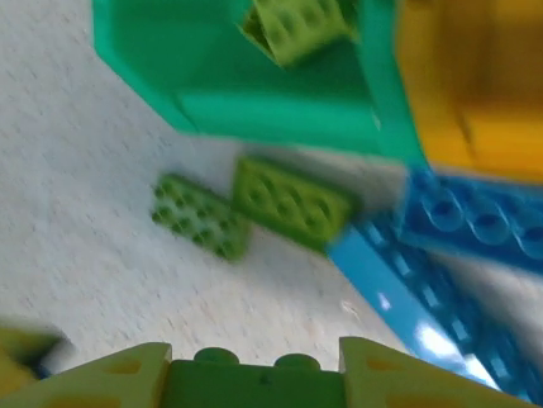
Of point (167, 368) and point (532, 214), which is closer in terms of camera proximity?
point (167, 368)

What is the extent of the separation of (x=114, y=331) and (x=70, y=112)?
6.37 inches

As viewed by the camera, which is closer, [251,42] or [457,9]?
[457,9]

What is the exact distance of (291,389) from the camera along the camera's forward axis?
3.23 inches

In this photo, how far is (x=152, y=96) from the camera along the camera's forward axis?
0.695 feet

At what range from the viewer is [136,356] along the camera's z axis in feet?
0.27

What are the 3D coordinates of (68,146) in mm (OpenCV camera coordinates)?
(-143, -41, 340)

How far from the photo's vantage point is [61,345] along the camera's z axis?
20.4 centimetres

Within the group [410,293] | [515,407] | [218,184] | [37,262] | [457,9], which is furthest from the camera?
[37,262]

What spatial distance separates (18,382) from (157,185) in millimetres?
129

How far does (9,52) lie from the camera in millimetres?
350

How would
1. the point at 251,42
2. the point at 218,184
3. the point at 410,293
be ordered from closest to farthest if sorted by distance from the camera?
the point at 410,293 → the point at 251,42 → the point at 218,184

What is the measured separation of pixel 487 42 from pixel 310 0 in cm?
6.6

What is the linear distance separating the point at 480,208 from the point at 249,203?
0.11 m

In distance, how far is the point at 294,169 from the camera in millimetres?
247

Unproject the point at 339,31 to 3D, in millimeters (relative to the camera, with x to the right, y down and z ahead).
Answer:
(23, -59, 168)

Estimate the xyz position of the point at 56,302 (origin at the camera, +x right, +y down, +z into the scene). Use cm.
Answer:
(-17.5, 8.0, 39.7)

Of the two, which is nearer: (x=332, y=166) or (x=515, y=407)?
(x=515, y=407)

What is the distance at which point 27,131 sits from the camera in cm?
36.1

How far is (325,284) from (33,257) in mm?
266

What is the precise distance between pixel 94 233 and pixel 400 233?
23.0 cm

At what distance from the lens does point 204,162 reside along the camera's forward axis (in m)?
0.28

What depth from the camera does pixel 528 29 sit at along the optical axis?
17.6cm
